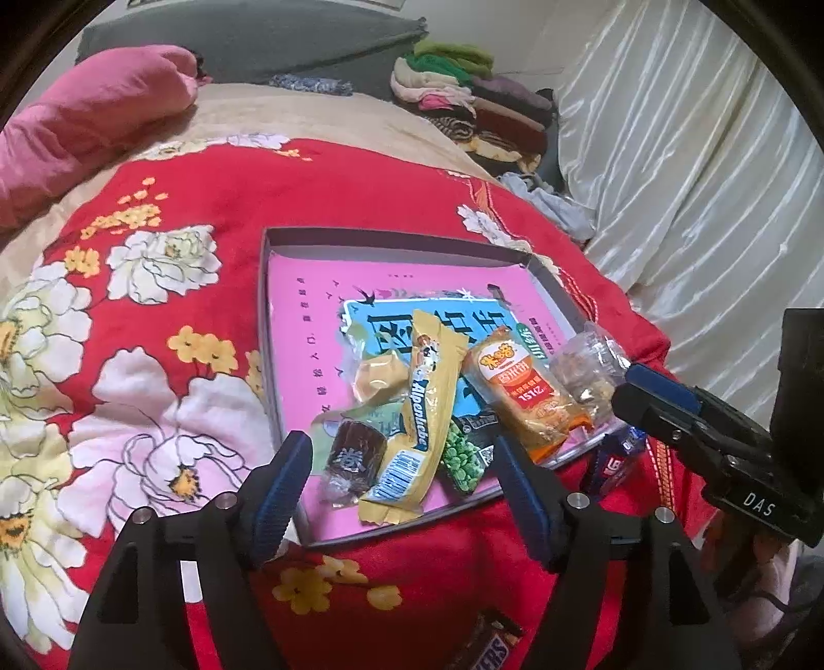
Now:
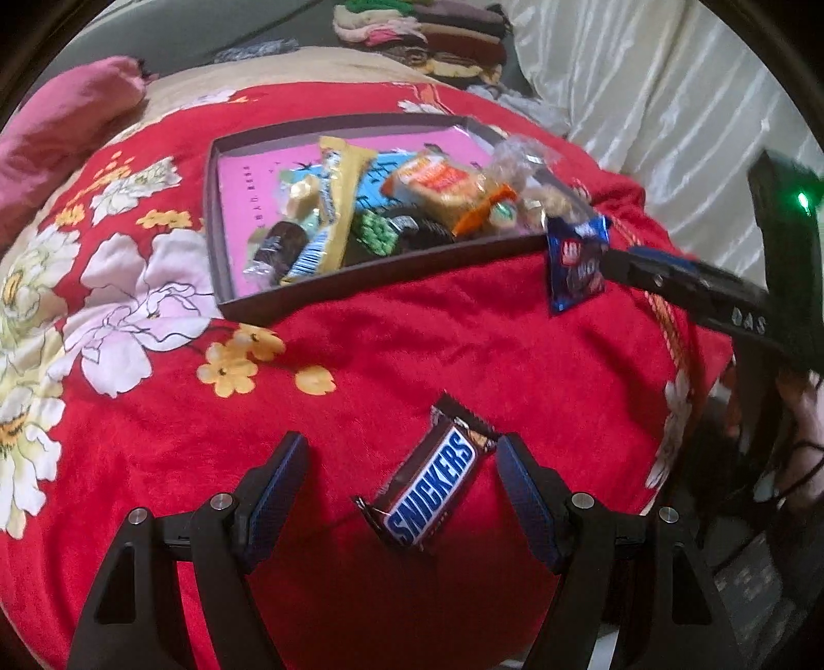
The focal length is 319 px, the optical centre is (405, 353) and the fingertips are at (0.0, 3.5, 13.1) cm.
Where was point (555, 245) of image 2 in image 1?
[603, 458]
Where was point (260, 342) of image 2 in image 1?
[345, 577]
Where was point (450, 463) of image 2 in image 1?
[491, 661]
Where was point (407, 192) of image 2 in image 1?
[486, 388]
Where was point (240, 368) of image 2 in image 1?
[315, 586]
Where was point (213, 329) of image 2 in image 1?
[292, 558]
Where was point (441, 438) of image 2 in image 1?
[486, 645]
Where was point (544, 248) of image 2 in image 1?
[591, 456]
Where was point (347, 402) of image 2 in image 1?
[410, 614]
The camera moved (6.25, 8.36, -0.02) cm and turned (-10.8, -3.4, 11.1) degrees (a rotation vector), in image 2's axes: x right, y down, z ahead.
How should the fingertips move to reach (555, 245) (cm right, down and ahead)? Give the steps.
Same point in image 1: (603, 458)
Lens distortion: too large to triangulate
Estimated depth: about 18.9 cm
Right of the camera: about 10.1 cm
Down from the camera: about -7.3 cm
From the fingertips = (right, down, depth) - fingertips = (10.1, -7.3, 18.9) - (0.0, 3.5, 13.1) = (10.1, -10.8, 5.8) cm
Between the fingers? no
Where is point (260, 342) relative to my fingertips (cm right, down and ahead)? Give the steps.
Same point in image 1: (345, 577)
Lens distortion: too large to triangulate
Estimated depth: about 13.2 cm
Right of the camera: about -6.5 cm
Down from the camera: about -0.5 cm
From the fingertips = (right, down, depth) - fingertips = (-6.5, -0.5, 13.2) - (0.0, 3.5, 13.1) = (-6.5, -4.0, 0.1) cm
Between the fingers? no
